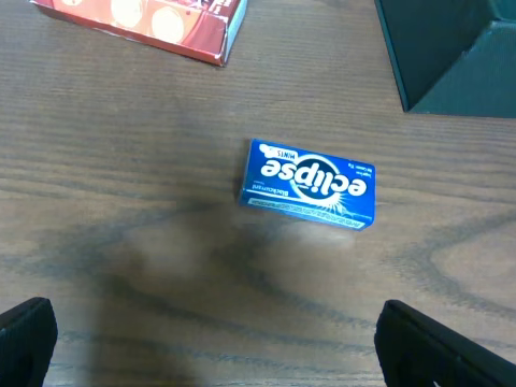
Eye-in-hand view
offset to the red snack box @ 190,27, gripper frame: Left 1.4 cm, up 7.0 cm, forward 18.1 cm
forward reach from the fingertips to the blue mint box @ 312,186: 11.0 cm
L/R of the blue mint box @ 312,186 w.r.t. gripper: Right
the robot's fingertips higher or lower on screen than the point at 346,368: Higher
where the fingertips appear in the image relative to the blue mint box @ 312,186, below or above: Below
